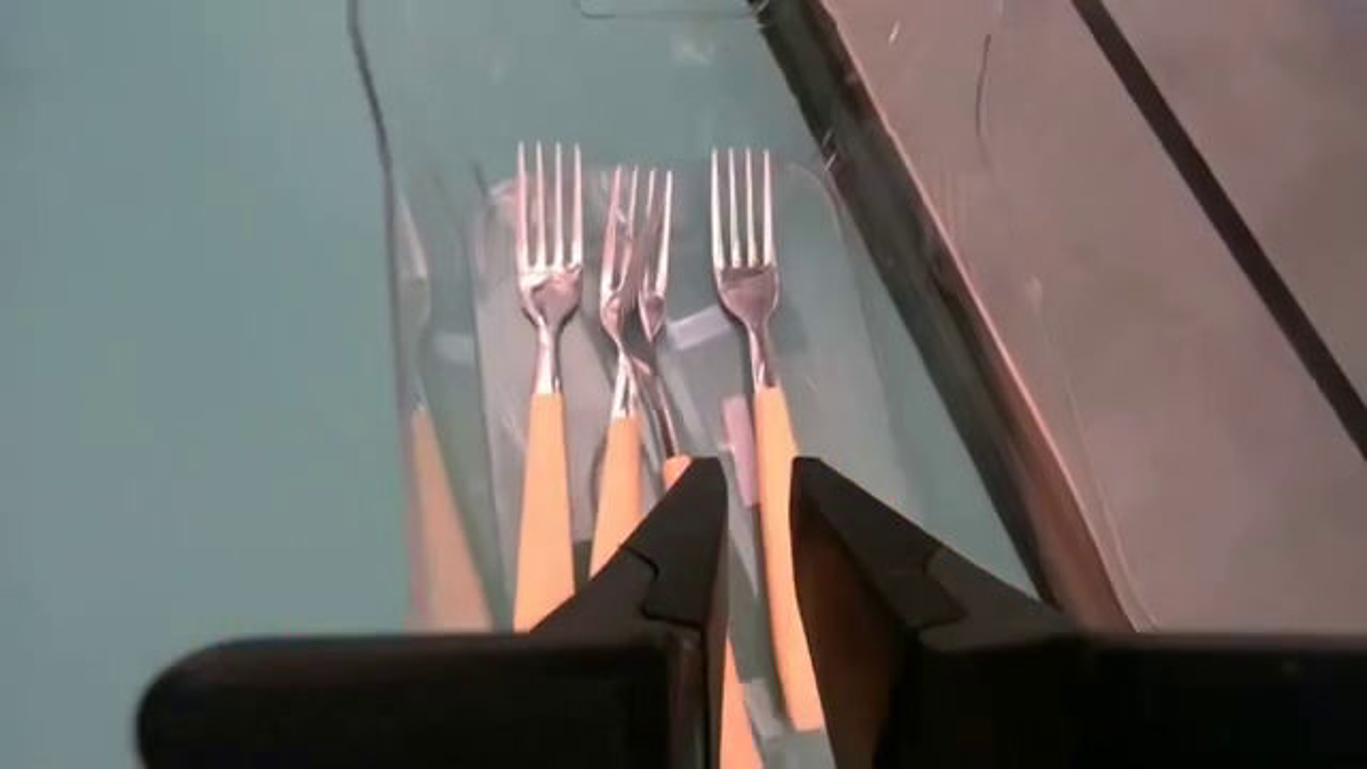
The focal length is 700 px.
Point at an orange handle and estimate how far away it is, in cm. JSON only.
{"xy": [776, 447], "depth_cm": 24.3}
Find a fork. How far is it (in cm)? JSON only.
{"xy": [547, 259], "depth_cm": 26.1}
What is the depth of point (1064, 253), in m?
0.289
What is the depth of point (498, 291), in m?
0.257
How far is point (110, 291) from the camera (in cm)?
24.0
